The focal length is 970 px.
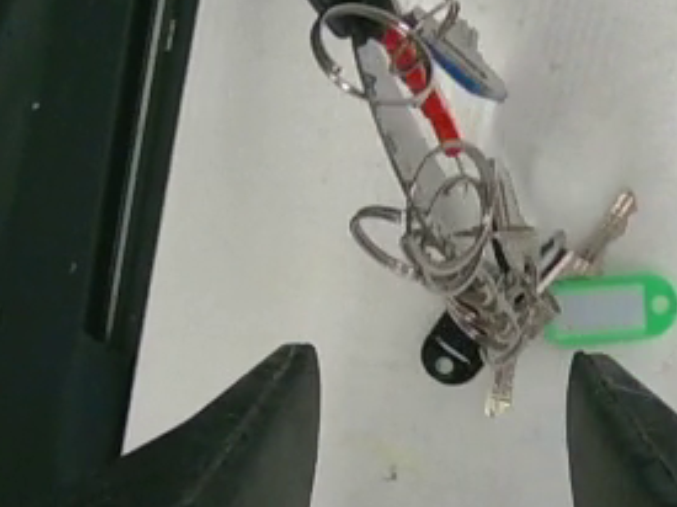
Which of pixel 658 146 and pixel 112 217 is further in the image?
pixel 112 217

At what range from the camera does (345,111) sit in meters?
0.347

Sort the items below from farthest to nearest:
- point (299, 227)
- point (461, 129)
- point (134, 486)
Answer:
point (299, 227) → point (461, 129) → point (134, 486)

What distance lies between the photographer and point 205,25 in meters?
0.362

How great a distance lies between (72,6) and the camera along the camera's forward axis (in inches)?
14.97

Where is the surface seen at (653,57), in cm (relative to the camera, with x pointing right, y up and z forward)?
(10.4, 6.5, 31.1)

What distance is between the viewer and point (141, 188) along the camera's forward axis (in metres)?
0.379

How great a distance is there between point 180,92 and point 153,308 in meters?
0.082

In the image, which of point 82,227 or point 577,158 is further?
point 82,227

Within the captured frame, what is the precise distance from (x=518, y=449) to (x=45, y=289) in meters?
0.194

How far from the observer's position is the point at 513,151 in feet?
1.079

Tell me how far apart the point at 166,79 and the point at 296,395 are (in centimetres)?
25.9

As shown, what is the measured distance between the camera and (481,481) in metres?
0.341

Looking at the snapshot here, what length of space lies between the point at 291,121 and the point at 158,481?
26.9 centimetres

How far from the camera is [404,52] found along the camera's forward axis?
0.179 meters

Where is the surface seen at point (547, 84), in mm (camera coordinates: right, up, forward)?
(71, 57, 324)

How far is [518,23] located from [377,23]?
0.535ft

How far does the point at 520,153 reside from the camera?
0.328 metres

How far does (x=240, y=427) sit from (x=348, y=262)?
9.54 inches

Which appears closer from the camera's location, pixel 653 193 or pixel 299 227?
pixel 653 193

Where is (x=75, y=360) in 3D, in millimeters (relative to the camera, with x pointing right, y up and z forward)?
(-102, -42, 394)

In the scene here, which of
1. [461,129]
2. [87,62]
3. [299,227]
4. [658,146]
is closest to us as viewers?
[658,146]

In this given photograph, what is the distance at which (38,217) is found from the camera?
0.392 metres
